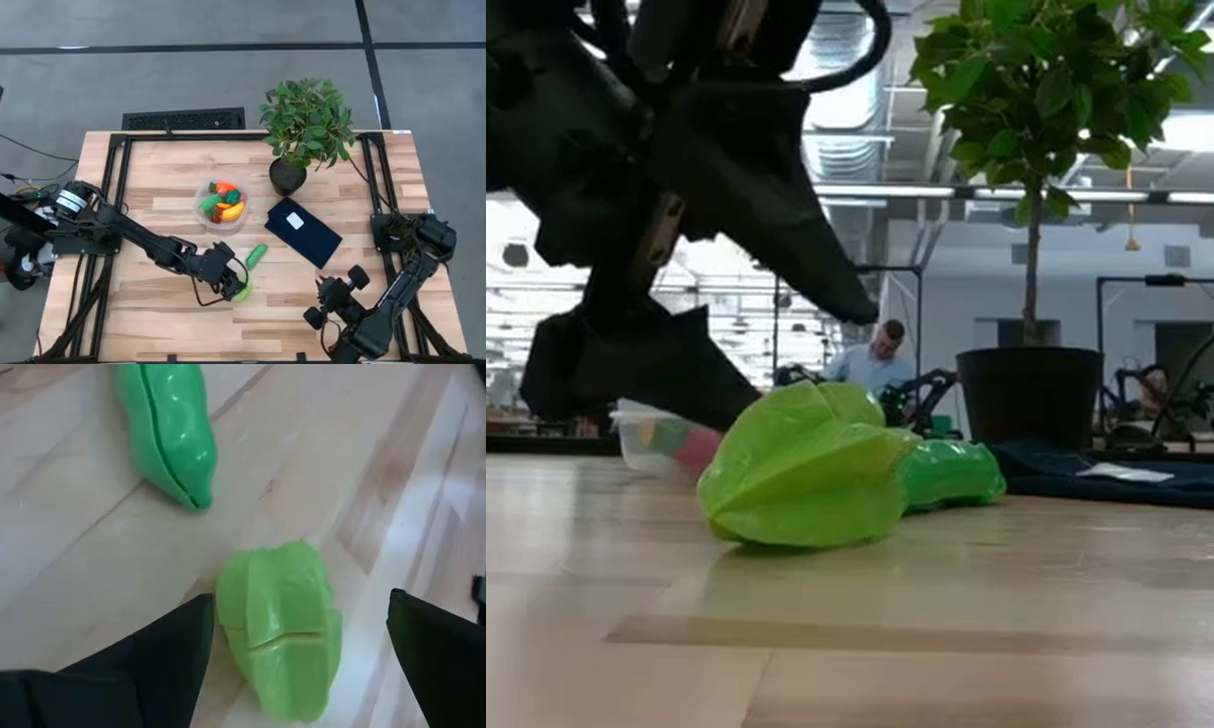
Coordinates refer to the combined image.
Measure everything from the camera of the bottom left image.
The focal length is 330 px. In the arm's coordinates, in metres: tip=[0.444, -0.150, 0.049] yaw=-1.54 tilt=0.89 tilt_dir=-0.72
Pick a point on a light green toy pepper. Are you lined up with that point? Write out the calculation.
Light green toy pepper: at (279, 633)
Where the gripper would land if it went straight down: (279, 607)
Error right in the image ≈ 0.002 m
Error up in the image ≈ -0.008 m
Image right, in the arm's axes = (cos(yaw), sin(yaw)) = (cos(-1.54), sin(-1.54)) = (0.031, -1.000)
Image up, in the arm's axes = (-sin(yaw), cos(yaw)) = (1.000, 0.031)
Move = error right × image right + error up × image up = 0.002 × (0.031, -1.000) + (-0.008) × (1.000, 0.031) = (-0.008, -0.002) m
Target = tip + move = (0.444, -0.150) + (-0.008, -0.002) = (0.436, -0.152) m
Distance to move = √((-0.008)² + (-0.002)²) = 0.008 m
Lined up (within 0.02 m)? 0.008 < 0.02, so yes
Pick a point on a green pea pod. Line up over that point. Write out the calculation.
Green pea pod: at (169, 425)
Where the gripper would land if it went straight down: (279, 607)
Error right in the image ≈ -0.040 m
Error up in the image ≈ 0.064 m
Image right, in the arm's axes = (cos(yaw), sin(yaw)) = (cos(-1.54), sin(-1.54)) = (0.031, -1.000)
Image up, in the arm's axes = (-sin(yaw), cos(yaw)) = (1.000, 0.031)
Move = error right × image right + error up × image up = -0.040 × (0.031, -1.000) + 0.064 × (1.000, 0.031) = (0.063, 0.042) m
Target = tip + move = (0.444, -0.150) + (0.063, 0.042) = (0.507, -0.108) m
Distance to move = √(0.063² + 0.042²) = 0.076 m
Lined up to begin with (within 0.02 m)? 0.076 ≥ 0.02, so no
